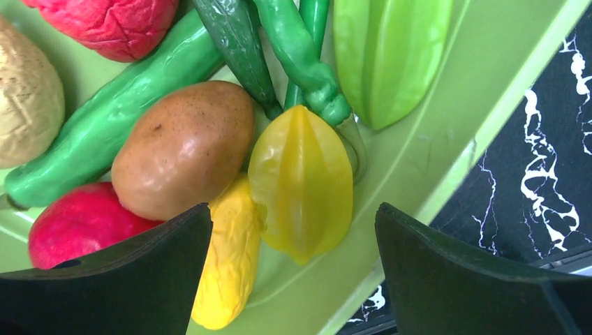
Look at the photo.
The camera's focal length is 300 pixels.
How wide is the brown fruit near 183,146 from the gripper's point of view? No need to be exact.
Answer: Roughly 2 inches
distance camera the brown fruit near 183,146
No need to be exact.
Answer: Roughly 5 inches
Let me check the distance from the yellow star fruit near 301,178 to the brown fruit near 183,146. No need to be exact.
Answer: Roughly 2 inches
